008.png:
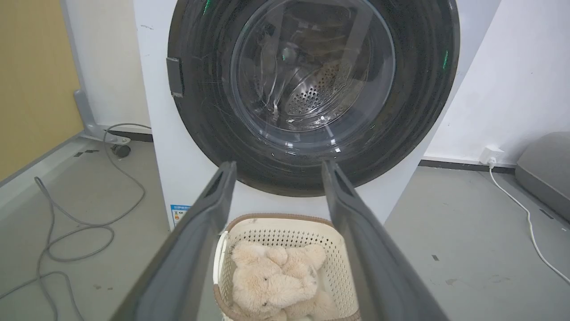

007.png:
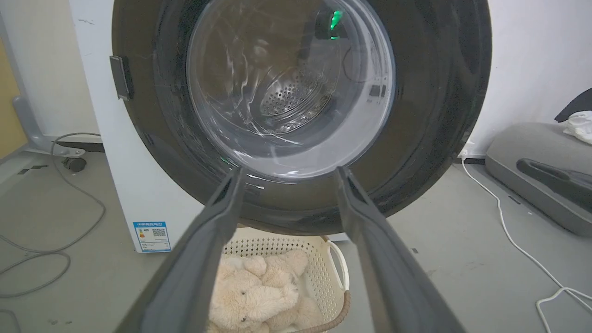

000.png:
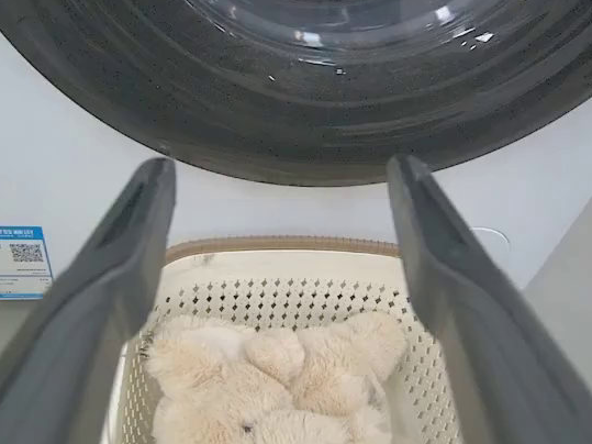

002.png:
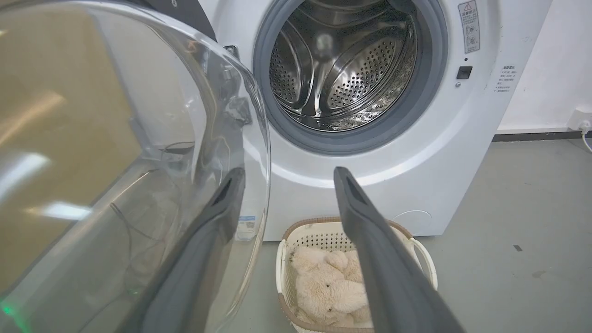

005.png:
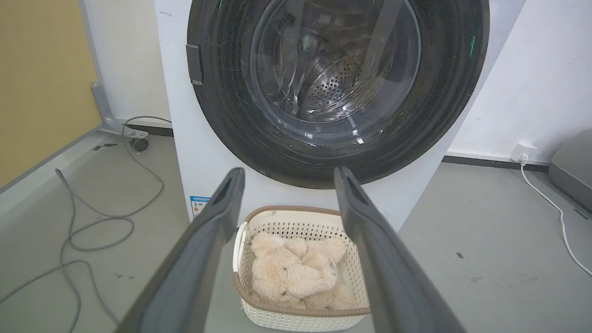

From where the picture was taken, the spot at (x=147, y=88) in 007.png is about 34.2 cm away.
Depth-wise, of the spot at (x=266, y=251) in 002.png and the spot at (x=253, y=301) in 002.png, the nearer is the spot at (x=253, y=301) in 002.png.
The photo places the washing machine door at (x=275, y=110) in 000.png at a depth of 39.0 cm.
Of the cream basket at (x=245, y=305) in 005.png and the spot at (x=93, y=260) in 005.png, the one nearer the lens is the cream basket at (x=245, y=305) in 005.png.
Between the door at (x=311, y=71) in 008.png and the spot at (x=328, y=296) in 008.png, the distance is 51.9 cm.
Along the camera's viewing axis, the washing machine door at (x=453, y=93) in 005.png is 40.6 cm out.
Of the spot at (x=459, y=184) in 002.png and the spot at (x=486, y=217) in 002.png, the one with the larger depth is the spot at (x=486, y=217) in 002.png.
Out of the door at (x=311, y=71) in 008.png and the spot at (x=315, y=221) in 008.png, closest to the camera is the door at (x=311, y=71) in 008.png.
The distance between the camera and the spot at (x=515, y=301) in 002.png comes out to 51.5 cm.
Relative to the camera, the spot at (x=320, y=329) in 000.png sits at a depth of 50.9 cm.
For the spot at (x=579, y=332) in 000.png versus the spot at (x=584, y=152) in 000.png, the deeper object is the spot at (x=579, y=332) in 000.png.
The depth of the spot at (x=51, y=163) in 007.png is 84.9 cm.
